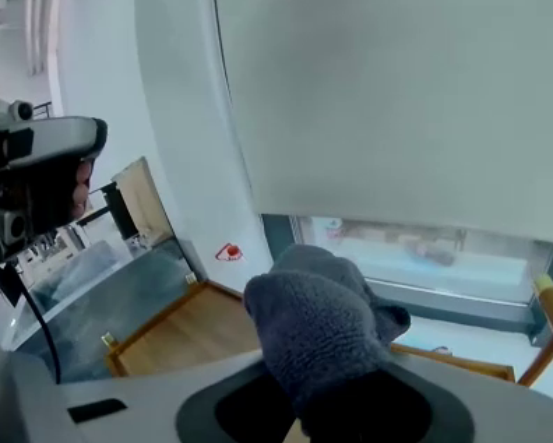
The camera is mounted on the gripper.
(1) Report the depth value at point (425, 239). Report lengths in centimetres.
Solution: Approximately 66.1 centimetres.
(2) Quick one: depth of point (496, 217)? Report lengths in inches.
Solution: Approximately 9.9 inches.
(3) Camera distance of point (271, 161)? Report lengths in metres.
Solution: Approximately 0.564 metres.
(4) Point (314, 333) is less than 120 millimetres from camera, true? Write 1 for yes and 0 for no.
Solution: 1
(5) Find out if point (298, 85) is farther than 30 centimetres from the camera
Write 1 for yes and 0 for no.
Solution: 1
